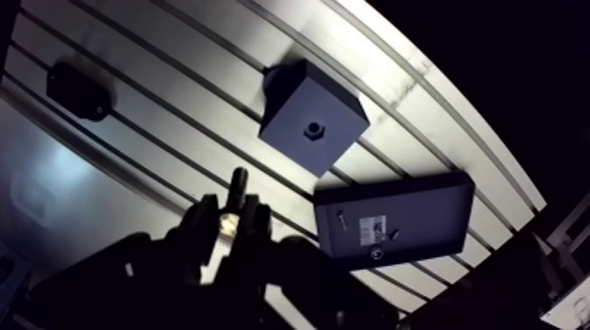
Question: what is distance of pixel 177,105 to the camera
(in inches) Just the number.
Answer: 14.5

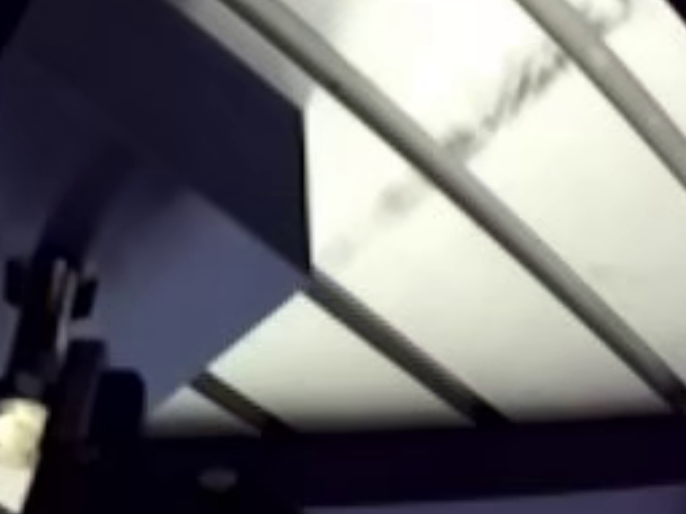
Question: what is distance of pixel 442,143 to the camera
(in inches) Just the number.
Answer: 10.5

